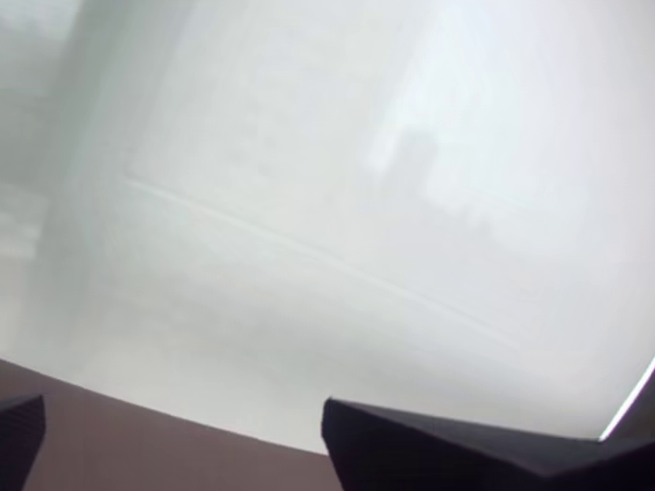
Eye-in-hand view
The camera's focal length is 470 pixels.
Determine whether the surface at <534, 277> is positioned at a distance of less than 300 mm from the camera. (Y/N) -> N.
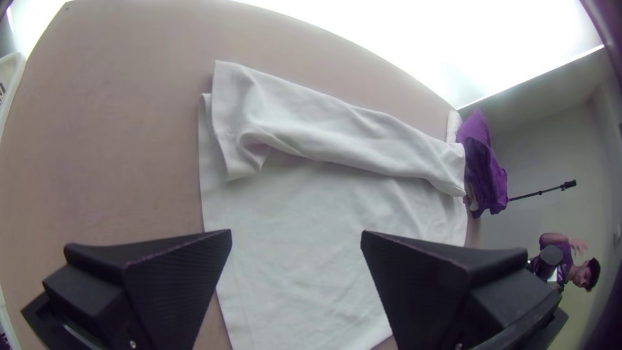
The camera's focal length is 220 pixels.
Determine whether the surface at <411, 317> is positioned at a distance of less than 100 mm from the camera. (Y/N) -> Y.
